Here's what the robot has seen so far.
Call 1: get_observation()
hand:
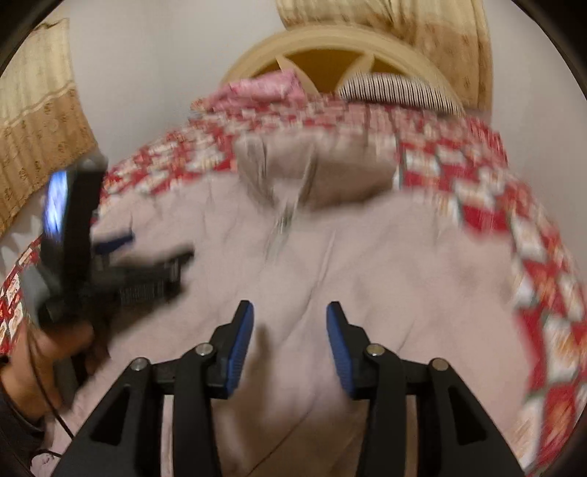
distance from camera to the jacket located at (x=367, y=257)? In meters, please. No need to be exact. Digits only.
0.18

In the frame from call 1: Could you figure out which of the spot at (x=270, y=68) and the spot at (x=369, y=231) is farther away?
spot at (x=270, y=68)

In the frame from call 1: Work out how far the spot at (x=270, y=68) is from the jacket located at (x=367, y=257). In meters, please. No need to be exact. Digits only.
1.53

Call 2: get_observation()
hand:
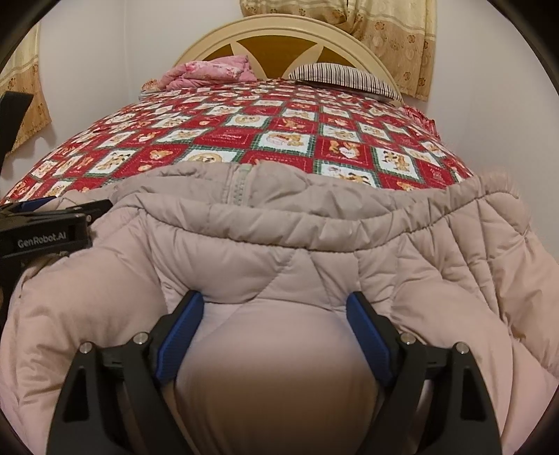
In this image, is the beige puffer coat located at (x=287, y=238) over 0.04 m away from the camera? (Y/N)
Y

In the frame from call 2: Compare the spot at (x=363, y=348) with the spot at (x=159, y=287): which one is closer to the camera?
spot at (x=363, y=348)

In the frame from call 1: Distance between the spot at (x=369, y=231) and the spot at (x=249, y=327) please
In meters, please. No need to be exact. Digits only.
0.14

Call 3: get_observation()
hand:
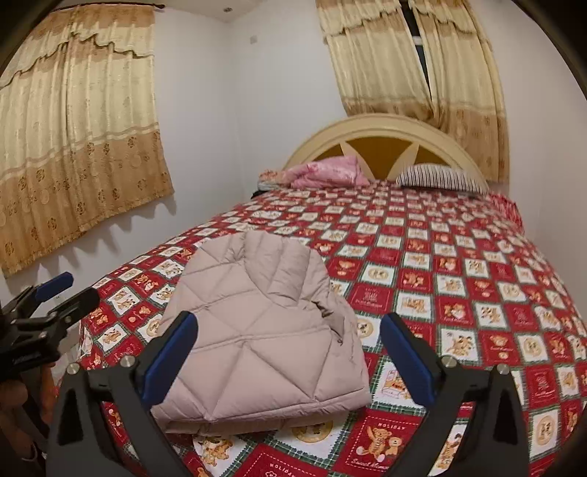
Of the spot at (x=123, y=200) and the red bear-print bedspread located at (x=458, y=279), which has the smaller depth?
red bear-print bedspread located at (x=458, y=279)

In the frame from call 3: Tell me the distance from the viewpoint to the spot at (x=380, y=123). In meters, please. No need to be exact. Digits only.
1.36

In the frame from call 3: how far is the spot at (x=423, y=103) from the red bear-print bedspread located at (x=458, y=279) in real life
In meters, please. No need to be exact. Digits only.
1.47

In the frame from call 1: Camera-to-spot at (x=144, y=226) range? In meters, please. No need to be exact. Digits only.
0.22

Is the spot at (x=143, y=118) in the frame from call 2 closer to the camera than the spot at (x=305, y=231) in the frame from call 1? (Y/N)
N

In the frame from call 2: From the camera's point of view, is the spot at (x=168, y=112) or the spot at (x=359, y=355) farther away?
spot at (x=168, y=112)

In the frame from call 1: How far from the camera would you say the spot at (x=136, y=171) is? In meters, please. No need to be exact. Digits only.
0.49

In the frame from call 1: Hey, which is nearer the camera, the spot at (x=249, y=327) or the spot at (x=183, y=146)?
spot at (x=249, y=327)

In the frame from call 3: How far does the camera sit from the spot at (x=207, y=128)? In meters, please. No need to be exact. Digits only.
1.66

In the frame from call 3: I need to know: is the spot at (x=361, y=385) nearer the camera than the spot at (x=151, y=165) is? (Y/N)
Y

